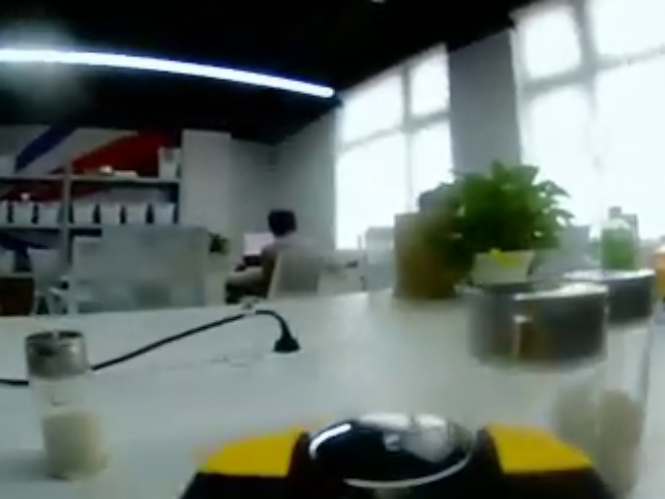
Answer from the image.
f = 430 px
[request] Distance of the larger jar @ (558, 364) from the lens?
[reply] 12 cm
[request] Is the distance from the camera to the small shaker @ (61, 406) greater than the distance to the surface at (532, 143)? Reply YES or NO.
[reply] NO
[request] Tell me how much more distant the surface at (290, 143) is than the surface at (280, 236).
[reply] 243 cm
